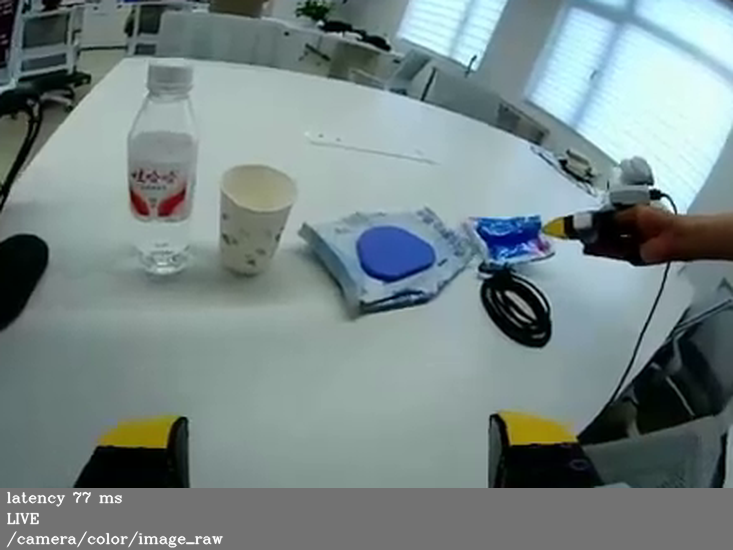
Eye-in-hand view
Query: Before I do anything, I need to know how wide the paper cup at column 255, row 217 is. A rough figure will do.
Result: 5 cm.
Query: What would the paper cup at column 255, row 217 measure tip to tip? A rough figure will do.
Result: 10 cm.
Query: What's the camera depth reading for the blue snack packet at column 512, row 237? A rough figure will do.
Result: 46 cm.
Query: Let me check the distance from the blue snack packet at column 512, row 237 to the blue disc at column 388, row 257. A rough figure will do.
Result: 22 cm.
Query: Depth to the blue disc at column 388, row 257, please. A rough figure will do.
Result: 37 cm.
